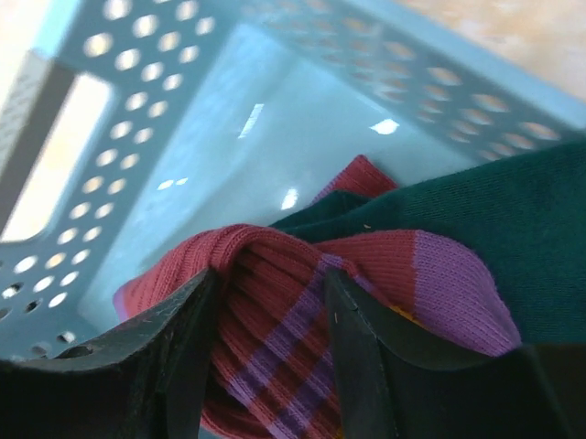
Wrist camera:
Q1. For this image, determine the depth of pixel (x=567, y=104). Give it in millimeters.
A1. 94

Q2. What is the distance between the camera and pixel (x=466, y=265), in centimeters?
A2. 12

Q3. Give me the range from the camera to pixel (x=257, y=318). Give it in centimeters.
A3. 13

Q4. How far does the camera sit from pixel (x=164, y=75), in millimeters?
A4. 176

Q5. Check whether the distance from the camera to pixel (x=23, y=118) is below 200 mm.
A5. Yes.

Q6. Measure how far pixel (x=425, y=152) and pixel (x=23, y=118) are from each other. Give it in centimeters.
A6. 16

